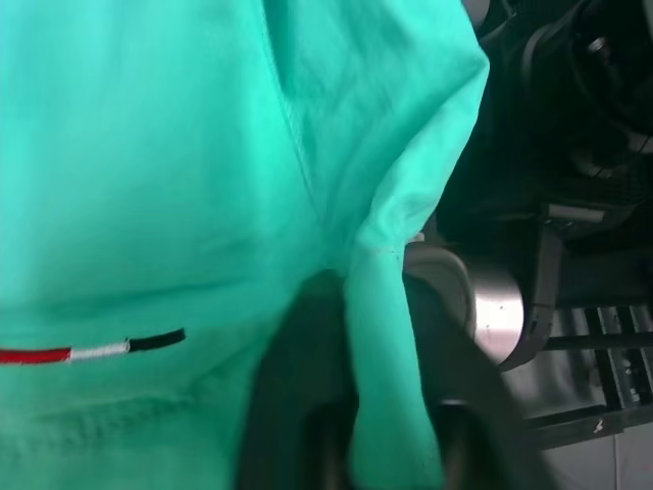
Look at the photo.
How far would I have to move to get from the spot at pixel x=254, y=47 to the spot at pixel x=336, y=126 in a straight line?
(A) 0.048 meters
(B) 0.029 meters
B
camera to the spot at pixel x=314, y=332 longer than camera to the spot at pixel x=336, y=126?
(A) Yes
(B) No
B
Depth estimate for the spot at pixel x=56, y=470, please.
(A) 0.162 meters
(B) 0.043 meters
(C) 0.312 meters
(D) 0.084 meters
D
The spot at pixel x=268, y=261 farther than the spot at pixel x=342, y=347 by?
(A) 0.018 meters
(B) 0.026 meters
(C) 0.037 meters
C
